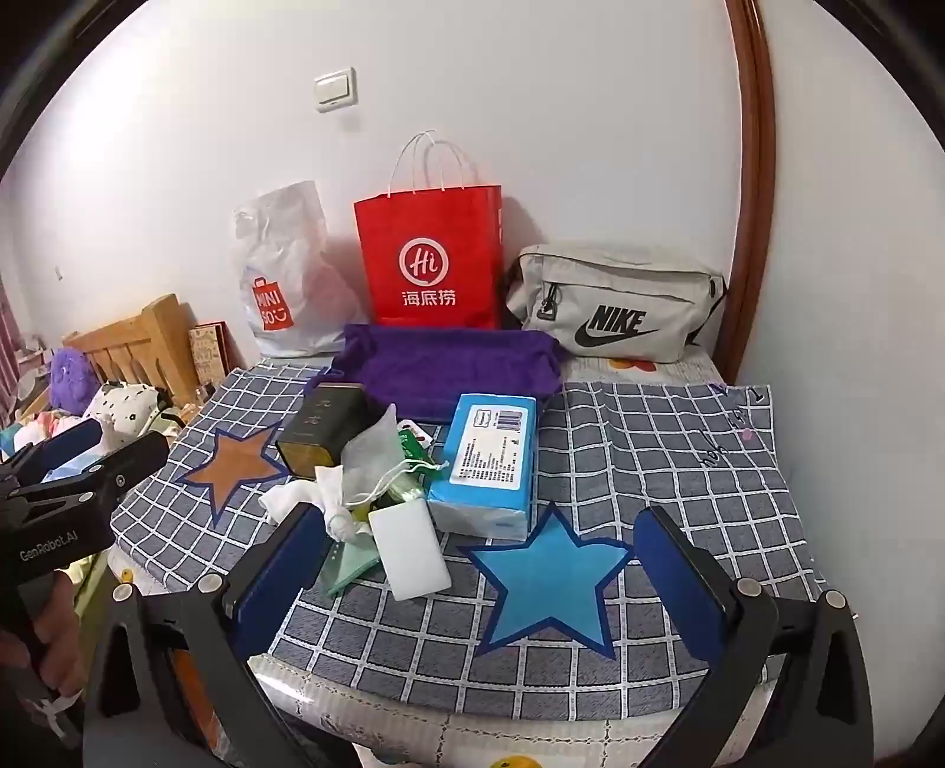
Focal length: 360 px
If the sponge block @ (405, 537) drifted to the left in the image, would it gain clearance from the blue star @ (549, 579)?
Yes
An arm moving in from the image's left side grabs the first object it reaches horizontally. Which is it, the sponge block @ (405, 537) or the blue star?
The sponge block
